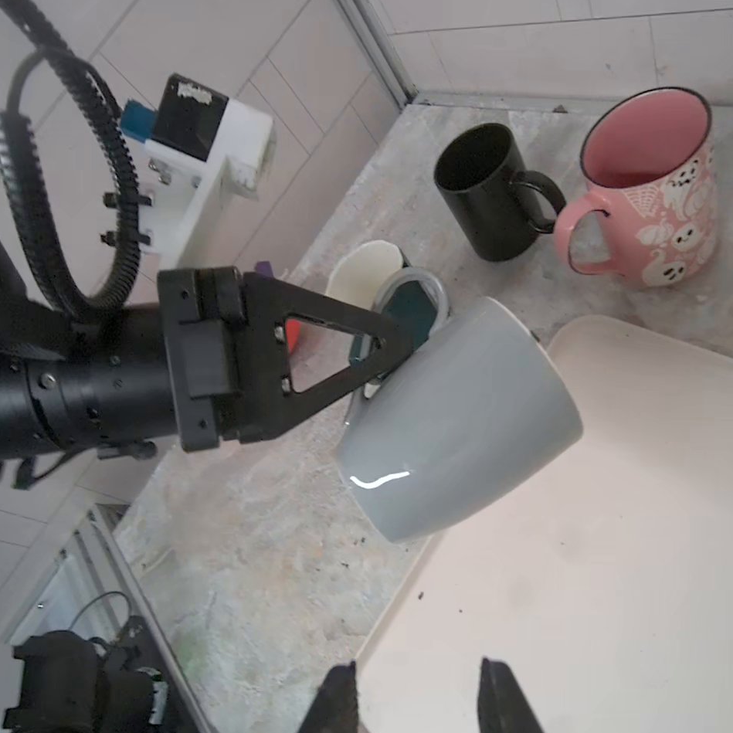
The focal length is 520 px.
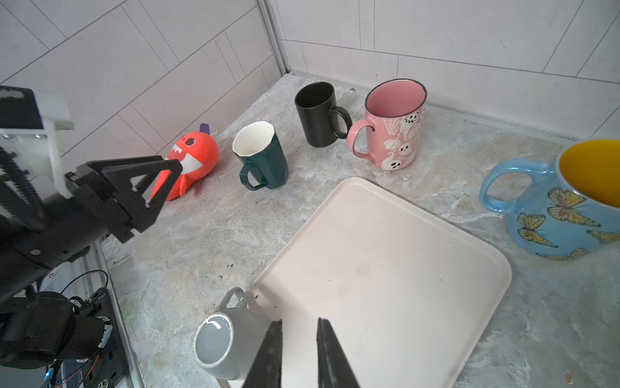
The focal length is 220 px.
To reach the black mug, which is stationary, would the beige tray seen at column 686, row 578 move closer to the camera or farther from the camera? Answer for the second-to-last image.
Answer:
farther
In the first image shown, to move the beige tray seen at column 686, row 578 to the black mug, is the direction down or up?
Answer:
up
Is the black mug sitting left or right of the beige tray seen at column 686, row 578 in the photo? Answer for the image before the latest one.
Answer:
left
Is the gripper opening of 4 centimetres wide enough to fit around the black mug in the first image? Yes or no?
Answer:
no
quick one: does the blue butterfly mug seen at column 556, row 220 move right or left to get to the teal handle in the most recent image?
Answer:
left
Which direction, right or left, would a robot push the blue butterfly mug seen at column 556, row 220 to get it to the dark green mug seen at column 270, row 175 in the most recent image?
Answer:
left
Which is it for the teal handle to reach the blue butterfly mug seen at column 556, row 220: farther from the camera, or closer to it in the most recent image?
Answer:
closer
